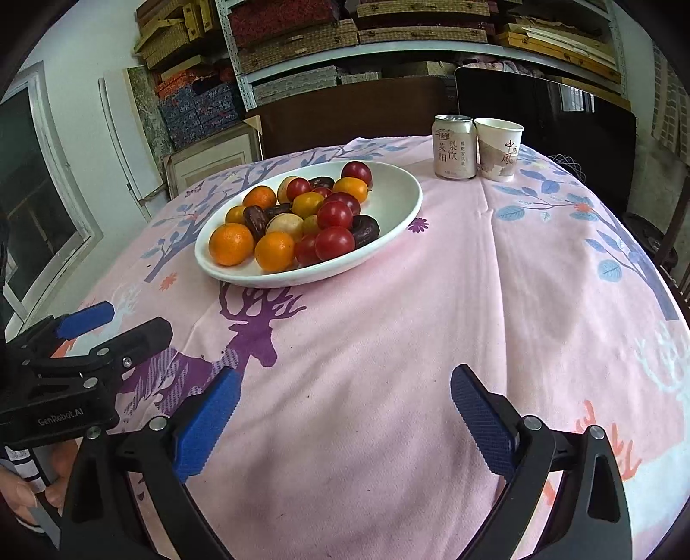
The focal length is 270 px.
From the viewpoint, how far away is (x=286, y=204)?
11.33 inches

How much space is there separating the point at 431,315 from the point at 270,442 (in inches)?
5.33

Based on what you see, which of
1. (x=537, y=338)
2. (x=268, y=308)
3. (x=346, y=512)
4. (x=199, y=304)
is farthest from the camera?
(x=199, y=304)

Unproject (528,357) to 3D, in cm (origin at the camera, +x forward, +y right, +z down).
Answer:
(13.6, 11.5, 4.0)

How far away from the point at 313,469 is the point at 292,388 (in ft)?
0.181

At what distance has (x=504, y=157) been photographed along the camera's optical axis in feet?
0.899

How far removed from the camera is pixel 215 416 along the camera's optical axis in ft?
0.266

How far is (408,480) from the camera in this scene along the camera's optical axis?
109 millimetres

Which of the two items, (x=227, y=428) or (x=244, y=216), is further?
(x=244, y=216)

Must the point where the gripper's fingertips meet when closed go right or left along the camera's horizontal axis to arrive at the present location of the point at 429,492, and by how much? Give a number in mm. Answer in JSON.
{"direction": "right", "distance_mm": 40}

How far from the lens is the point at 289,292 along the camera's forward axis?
8.78 inches

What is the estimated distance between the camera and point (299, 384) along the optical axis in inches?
6.38

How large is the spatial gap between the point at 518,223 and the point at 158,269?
1.495ft

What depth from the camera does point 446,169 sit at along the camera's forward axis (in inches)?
12.63

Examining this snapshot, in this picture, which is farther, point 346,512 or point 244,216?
point 244,216

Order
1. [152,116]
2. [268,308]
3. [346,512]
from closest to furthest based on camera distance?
[346,512] < [268,308] < [152,116]

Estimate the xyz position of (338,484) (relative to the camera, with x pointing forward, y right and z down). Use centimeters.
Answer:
(11.4, -0.4, 10.1)

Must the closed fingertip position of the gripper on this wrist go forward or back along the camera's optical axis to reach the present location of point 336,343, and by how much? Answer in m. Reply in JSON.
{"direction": "forward", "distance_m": 0.050}

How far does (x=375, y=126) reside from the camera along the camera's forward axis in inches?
36.77

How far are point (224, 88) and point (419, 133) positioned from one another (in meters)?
0.984

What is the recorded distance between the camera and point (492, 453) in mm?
67

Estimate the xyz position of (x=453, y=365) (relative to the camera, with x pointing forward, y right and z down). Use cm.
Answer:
(15.1, 6.5, 4.4)

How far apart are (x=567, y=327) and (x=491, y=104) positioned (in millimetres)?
991

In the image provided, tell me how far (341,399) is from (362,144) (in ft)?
1.695

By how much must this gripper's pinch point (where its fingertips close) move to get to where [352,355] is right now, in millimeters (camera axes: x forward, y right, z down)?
(41, 2, 4)

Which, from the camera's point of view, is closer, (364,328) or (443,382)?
(443,382)

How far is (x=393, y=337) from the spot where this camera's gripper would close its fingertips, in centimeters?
5.5
